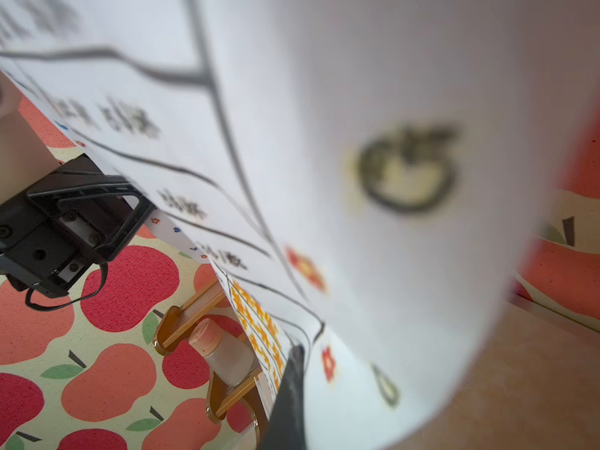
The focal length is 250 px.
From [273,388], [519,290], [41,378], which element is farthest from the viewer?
[41,378]

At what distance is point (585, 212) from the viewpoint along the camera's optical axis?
263 millimetres

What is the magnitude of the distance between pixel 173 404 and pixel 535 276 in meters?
0.743

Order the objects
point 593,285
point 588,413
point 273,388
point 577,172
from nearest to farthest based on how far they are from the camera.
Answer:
point 273,388 < point 577,172 < point 588,413 < point 593,285

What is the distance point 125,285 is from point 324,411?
564 mm

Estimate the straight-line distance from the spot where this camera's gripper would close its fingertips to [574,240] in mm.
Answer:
378

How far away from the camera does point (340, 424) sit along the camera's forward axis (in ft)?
0.196

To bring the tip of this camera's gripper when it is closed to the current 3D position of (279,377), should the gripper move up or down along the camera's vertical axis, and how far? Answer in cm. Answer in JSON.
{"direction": "down", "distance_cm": 2.1}

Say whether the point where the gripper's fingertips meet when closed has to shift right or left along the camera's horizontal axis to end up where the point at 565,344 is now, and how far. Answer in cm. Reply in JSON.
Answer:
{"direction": "right", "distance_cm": 35.3}

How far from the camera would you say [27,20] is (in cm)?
5.0

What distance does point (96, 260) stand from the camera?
0.173m

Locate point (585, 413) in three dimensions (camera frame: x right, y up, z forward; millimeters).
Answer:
(322, -198, 289)

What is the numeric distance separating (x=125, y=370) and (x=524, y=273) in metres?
0.768

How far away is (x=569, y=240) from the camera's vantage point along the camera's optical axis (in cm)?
29.8

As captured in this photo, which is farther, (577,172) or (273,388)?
(577,172)

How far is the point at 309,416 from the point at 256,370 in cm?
44.7

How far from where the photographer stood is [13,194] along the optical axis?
0.144m

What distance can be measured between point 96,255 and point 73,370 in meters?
0.536

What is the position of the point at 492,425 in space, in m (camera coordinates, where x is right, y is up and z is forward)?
(0.248, -0.240, 0.331)

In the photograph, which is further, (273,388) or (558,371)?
(558,371)

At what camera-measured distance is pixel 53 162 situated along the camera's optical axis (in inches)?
6.39

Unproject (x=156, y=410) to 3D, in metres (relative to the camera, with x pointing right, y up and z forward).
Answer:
(-0.323, -0.390, 0.581)

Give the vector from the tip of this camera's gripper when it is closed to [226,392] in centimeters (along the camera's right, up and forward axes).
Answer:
(-13.3, -23.2, 36.5)

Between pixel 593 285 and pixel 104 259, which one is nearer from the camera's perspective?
pixel 104 259

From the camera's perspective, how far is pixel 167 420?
0.594m

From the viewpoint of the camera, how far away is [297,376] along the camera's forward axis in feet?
0.255

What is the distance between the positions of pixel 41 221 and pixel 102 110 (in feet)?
0.508
